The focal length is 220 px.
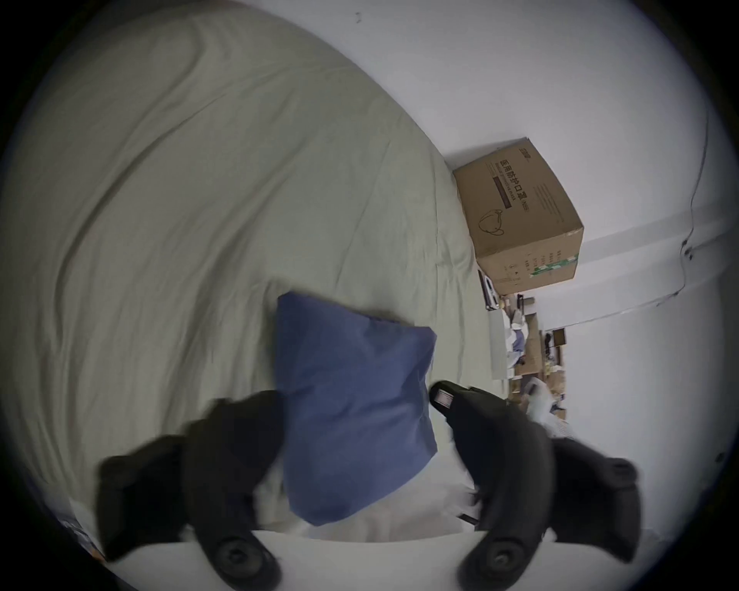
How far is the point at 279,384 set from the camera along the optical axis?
0.525 feet

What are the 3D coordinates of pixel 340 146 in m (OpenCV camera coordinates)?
(-0.048, -0.245, 0.300)

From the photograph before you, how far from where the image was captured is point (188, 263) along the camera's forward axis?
0.125 m

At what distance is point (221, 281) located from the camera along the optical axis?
14.4 cm

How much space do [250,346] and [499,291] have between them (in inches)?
50.51

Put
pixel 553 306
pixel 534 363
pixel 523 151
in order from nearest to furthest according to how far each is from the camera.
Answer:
pixel 523 151 < pixel 534 363 < pixel 553 306

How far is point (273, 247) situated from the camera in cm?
18.6

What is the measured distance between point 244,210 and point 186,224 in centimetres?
5.5

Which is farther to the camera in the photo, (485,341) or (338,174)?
(485,341)

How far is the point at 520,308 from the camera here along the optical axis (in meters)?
1.453

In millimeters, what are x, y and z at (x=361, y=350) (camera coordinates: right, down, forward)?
(-8, 50, 198)

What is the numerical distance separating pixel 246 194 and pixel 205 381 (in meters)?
0.165

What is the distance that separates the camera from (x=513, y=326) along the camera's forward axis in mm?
1070

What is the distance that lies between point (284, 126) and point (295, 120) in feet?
0.111

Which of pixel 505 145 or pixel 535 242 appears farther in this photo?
pixel 505 145

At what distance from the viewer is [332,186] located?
0.265 meters

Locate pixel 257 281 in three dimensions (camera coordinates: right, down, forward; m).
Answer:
(-0.094, -0.013, 0.168)

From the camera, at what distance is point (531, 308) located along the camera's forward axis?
2.482 metres

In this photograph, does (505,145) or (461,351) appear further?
(505,145)

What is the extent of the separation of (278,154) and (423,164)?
55.9cm

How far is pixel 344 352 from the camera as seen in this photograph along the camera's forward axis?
20.8cm

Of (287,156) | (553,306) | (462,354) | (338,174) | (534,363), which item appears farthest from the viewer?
(553,306)

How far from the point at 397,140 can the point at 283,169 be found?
45.8 centimetres
